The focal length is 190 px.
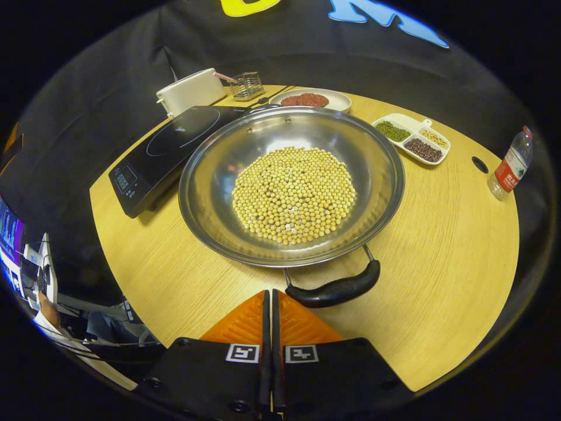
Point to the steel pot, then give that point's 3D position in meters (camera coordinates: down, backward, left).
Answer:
(291,187), at (-0.034, -0.241, -0.014)

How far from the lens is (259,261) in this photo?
5.60 inches

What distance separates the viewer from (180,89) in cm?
40.7

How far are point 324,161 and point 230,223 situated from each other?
160 millimetres

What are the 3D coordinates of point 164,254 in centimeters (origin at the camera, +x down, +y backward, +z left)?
(7.7, -24.2, 17.9)

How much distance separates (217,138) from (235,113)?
15.6cm

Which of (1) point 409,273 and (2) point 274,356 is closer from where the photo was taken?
(2) point 274,356

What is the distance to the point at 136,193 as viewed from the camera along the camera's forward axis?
254 mm

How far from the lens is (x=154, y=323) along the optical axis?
7.09 inches

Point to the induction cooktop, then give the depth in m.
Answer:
(172, 149), 0.309 m

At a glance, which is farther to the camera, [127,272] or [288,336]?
[127,272]

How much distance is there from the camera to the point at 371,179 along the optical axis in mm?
208

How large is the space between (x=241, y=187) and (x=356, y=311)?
0.23 metres

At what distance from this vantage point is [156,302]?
0.653 feet

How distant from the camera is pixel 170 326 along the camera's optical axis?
0.18 m

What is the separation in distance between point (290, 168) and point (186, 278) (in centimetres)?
22.7

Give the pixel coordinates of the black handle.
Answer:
(339, 289)

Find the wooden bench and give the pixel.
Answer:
(441, 263)

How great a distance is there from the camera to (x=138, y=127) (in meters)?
0.86

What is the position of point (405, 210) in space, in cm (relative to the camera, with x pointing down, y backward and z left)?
(-0.1, -22.3, -17.8)

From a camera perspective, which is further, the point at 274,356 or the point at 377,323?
the point at 377,323
